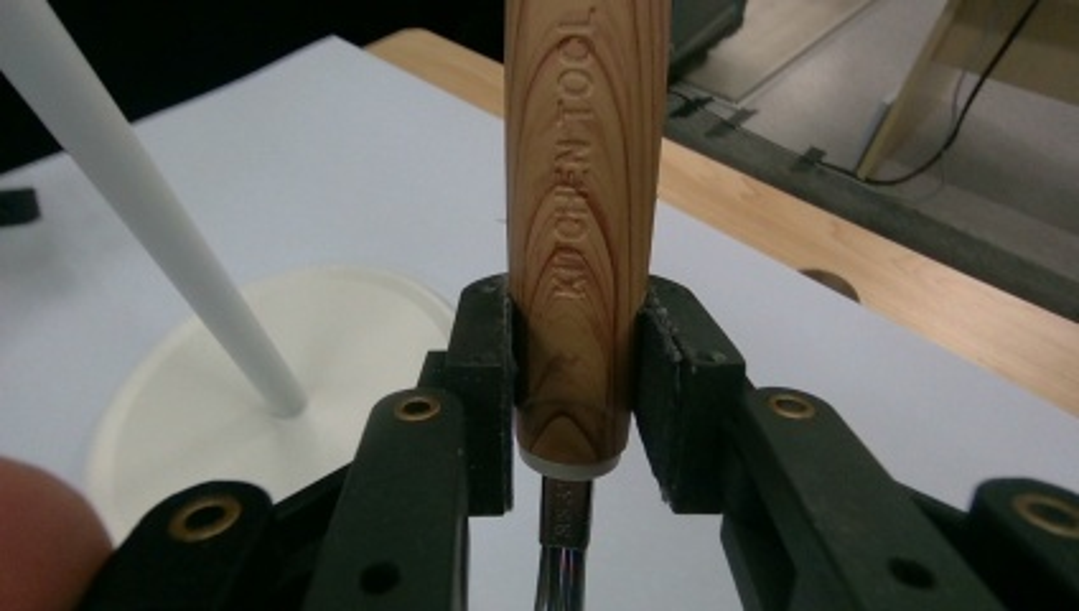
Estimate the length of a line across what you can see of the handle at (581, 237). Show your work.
Actual size ≈ 2.3 cm
Endpoints: (506, 234), (649, 241)
Size in pixels = √((649 - 506)² + (241 - 234)²) = 143 px
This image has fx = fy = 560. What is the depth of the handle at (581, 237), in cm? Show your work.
Depth = focal length · actual size / size in pixels = 560 · 2.3 / 143 = 9.0 cm
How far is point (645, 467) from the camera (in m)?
0.287
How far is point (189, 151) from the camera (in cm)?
49.1
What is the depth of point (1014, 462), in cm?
28.2
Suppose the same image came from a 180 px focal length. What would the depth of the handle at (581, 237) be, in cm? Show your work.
Depth = focal length · actual size / size in pixels = 180 · 2.3 / 143 = 2.9 cm
